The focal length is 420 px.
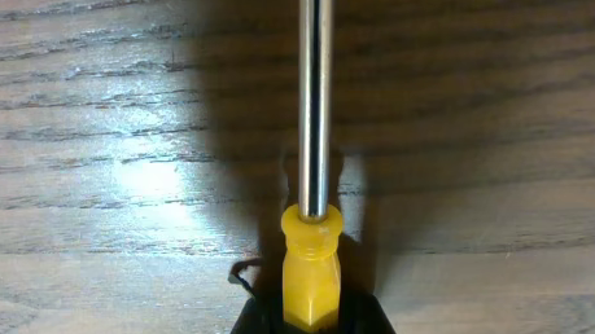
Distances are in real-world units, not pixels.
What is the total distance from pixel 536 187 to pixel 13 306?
118 millimetres

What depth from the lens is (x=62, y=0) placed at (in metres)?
0.062

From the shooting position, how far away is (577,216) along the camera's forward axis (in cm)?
8.1

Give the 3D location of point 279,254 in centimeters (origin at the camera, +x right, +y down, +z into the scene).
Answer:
(-0.4, 1.8, 8.8)

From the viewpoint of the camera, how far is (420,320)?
0.098 m

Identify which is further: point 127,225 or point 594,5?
point 127,225

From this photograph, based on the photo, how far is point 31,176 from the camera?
7.9 cm

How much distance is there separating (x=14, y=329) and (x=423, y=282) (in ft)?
0.328

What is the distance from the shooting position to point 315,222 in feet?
0.248

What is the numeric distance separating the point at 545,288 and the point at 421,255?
31 millimetres

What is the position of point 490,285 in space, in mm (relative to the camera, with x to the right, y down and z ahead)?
(43, 26, 91)

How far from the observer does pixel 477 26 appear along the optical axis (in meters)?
0.062

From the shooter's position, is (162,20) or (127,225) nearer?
(162,20)

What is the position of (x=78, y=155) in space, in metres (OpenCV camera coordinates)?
(-0.039, -0.002, 0.076)

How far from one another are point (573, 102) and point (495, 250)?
33 mm

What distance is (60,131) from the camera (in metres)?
0.073

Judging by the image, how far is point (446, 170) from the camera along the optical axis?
7.5cm

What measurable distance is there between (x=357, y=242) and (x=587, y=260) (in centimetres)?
5.0

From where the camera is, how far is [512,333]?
101 mm

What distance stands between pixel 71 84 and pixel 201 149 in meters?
0.023
